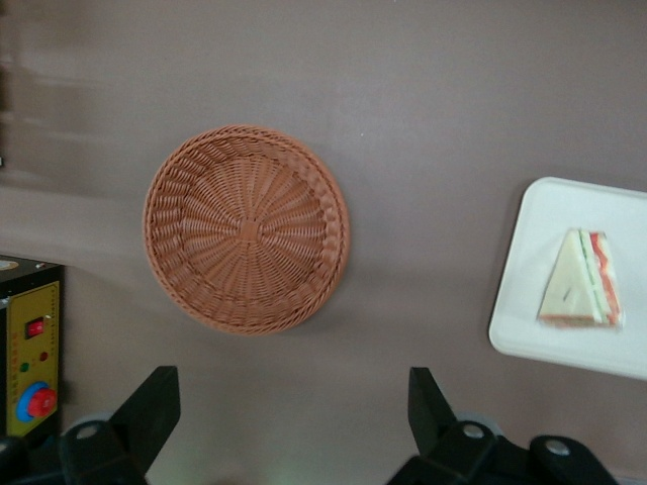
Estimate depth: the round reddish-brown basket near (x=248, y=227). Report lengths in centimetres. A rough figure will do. 58 cm
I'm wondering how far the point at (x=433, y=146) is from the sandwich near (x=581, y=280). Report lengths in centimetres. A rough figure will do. 29 cm
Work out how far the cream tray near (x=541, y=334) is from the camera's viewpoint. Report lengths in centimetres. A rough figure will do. 58 cm
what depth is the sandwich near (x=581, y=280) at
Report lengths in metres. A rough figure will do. 0.57 m
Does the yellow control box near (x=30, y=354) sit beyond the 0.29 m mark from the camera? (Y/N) Y
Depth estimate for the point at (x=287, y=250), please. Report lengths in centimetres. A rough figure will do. 58 cm
